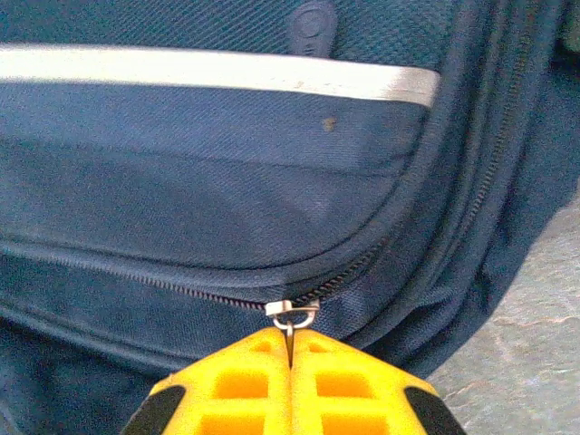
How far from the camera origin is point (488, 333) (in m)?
0.159

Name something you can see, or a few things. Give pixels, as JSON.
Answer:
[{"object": "zipper track", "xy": [494, 171]}]

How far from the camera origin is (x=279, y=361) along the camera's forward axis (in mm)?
73

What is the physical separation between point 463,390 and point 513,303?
45 millimetres

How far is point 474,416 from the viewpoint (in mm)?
152

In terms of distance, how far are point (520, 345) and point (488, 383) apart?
0.022 metres

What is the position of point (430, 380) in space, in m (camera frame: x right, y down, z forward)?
(0.062, 0.076, 0.160)

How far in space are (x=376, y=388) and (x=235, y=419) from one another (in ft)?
0.087

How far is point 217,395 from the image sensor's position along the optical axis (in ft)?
0.218

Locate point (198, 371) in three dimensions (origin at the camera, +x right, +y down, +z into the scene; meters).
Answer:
(-0.019, 0.031, 0.069)

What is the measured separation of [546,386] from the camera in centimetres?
14.8

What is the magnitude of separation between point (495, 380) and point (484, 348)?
0.043ft

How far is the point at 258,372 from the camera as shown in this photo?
0.232 ft

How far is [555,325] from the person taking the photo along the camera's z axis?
0.153 m

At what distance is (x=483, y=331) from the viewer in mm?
160
